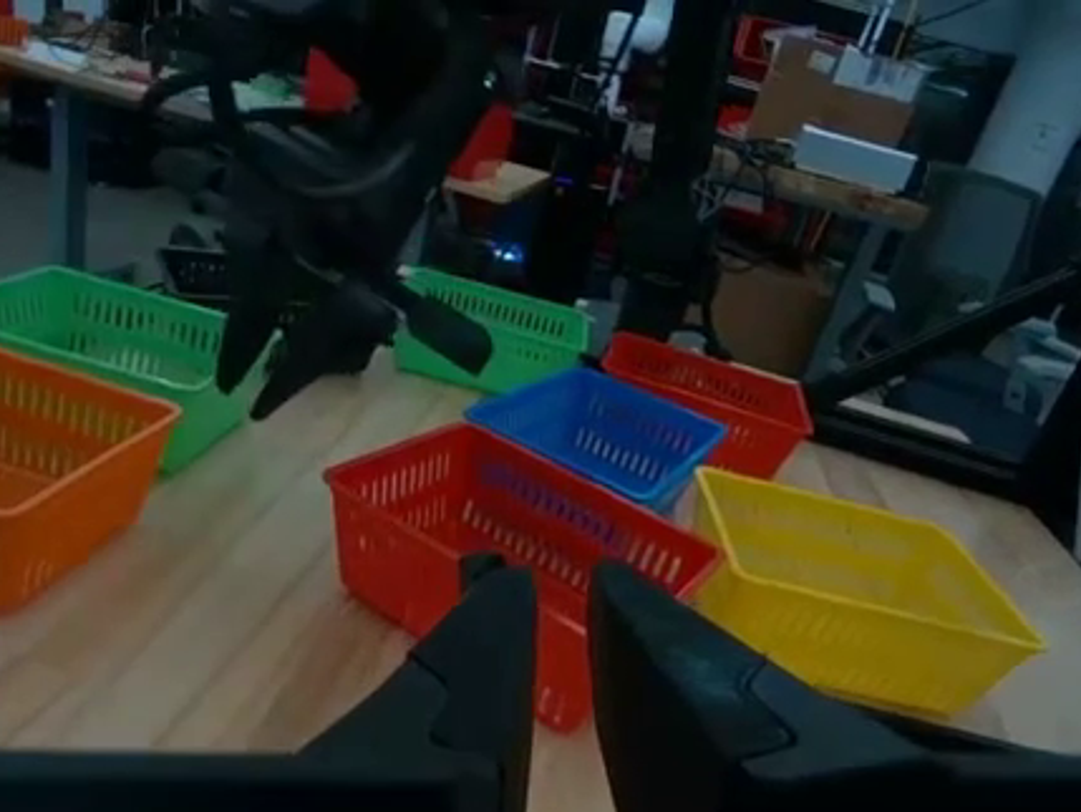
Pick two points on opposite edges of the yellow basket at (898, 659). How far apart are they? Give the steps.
Real span ≈ 15.3 cm
Opposite edges: (720, 566), (1040, 650)
Span in the image = √((1040 - 720)² + (650 - 566)²) = 331 px
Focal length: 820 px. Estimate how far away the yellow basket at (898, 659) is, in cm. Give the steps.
Distance from the camera = focal length · real span / span in the image = 820 · 15.3 / 331 = 37.9 cm
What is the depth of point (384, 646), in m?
0.352
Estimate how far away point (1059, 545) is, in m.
0.665
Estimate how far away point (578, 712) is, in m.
0.328
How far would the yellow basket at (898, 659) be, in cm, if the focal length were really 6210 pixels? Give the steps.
Distance from the camera = focal length · real span / span in the image = 6210 · 15.3 / 331 = 287.0 cm
